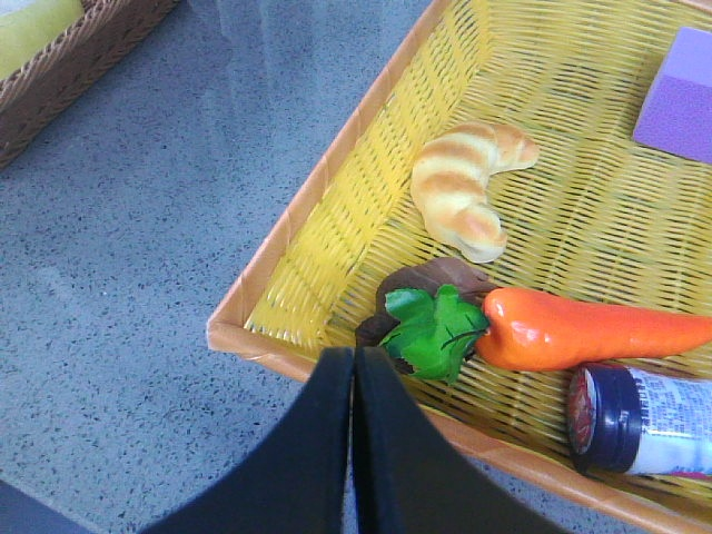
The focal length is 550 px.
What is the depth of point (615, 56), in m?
0.439
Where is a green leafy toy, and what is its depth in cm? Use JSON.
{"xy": [436, 334], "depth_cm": 24.2}
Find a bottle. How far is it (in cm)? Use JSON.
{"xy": [636, 422], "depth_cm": 23.7}
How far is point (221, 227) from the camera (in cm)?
36.5
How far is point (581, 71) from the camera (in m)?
0.443
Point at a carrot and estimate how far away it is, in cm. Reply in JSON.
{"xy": [540, 330], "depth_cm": 26.2}
